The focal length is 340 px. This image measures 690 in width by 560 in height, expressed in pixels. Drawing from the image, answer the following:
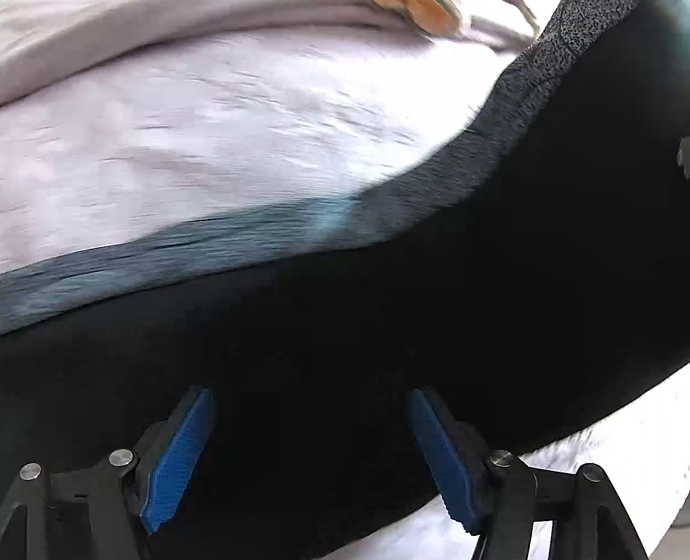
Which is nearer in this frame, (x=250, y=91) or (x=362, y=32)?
(x=250, y=91)

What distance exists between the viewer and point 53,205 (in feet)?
0.45

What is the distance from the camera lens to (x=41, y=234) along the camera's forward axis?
13.0 centimetres

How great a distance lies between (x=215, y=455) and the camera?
119 millimetres

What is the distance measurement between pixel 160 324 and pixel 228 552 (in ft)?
0.35

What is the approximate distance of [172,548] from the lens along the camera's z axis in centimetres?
9.9

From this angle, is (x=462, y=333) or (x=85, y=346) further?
(x=462, y=333)

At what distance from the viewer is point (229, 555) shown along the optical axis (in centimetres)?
10.4

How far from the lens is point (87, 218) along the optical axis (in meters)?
0.14

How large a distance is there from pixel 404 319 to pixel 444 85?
19.6 centimetres

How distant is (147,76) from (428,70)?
0.22 metres

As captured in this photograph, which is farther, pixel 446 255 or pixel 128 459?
pixel 446 255

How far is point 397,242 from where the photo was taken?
0.562 ft

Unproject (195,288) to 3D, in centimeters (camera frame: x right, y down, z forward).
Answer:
(-6.6, 0.3, 14.1)

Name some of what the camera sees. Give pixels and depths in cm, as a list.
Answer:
- pants (363,322): 15.3 cm
- lilac bedspread (198,135): 16.8 cm

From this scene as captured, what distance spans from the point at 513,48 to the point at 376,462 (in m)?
0.44

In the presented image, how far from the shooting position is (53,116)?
0.525ft

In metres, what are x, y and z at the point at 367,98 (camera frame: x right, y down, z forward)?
(0.018, -0.125, 0.210)
